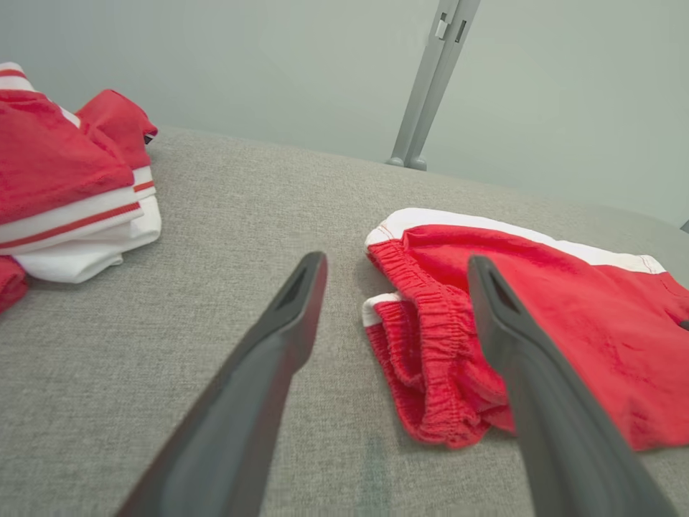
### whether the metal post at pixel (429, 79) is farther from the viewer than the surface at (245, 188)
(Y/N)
Y

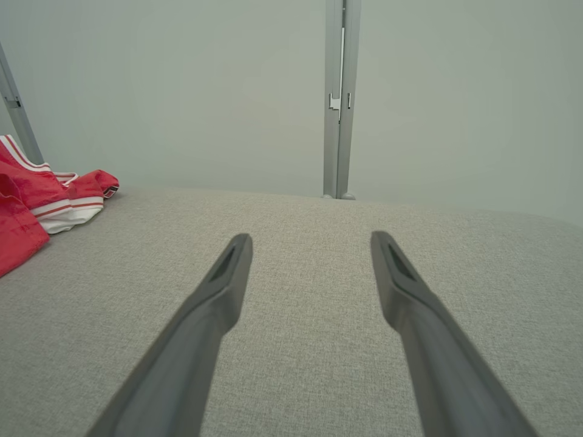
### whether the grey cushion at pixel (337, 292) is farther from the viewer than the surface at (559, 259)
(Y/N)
N

